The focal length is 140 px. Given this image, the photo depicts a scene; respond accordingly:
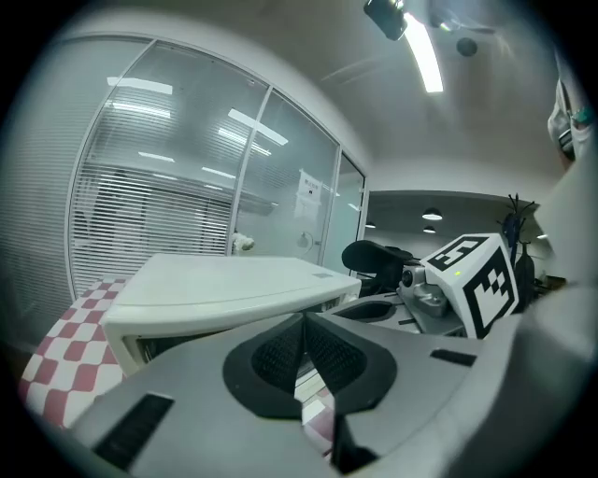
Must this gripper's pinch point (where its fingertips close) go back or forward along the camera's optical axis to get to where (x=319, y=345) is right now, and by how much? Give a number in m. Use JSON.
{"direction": "back", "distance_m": 0.029}

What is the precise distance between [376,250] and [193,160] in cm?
106.5

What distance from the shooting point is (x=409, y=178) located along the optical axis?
182.5 cm

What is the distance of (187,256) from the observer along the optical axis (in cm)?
27.1

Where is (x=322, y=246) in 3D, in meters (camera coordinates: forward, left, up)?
(1.597, -0.259, -0.078)

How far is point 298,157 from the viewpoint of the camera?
1187 mm

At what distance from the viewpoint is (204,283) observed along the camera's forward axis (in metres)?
0.171

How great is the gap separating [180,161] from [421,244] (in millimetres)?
6781

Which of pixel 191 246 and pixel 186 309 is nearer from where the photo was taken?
pixel 186 309

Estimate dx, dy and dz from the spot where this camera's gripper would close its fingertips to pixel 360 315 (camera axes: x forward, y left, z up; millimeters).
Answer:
(33, -60, -33)

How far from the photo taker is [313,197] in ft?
4.567

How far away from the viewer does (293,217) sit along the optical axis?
1.261m

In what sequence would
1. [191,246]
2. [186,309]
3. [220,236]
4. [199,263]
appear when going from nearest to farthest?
[186,309], [199,263], [191,246], [220,236]

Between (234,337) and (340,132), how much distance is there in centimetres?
215.1

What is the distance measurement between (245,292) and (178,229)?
2.702ft

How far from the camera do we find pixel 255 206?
3.265ft

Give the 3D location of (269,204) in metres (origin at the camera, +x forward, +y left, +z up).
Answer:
(1.074, 0.241, 0.277)

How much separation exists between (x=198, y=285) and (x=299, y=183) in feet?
4.055

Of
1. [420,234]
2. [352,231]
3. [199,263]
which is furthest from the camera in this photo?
[420,234]

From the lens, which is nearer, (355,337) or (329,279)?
(355,337)

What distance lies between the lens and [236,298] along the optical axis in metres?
0.154

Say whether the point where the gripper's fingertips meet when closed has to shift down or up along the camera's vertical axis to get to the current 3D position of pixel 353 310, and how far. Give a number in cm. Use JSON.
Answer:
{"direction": "down", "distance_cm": 2.5}

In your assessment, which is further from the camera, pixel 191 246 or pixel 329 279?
pixel 191 246

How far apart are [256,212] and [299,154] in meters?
0.695

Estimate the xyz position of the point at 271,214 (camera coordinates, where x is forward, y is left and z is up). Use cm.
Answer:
(109.7, 22.9, 20.6)

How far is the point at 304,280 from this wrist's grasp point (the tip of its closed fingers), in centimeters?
15.4

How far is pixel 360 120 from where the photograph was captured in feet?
6.085
